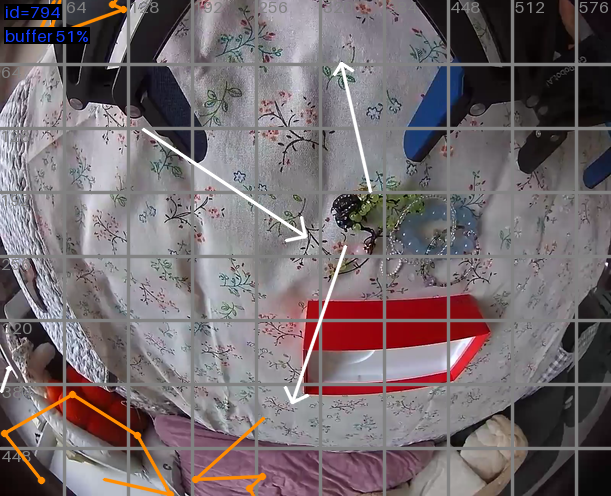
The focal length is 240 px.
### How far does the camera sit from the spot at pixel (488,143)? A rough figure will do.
0.13 m

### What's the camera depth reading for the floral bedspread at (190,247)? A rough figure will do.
0.19 m

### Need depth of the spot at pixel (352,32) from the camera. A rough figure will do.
0.11 m

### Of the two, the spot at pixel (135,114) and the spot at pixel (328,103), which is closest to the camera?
the spot at pixel (135,114)

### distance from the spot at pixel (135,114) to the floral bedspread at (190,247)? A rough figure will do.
0.15 m

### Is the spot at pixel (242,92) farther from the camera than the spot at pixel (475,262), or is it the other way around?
the spot at pixel (475,262)

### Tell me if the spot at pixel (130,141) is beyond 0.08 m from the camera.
yes

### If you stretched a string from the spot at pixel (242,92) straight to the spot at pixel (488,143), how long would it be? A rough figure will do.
0.19 m

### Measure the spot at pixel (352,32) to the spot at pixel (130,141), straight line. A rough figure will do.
0.19 m

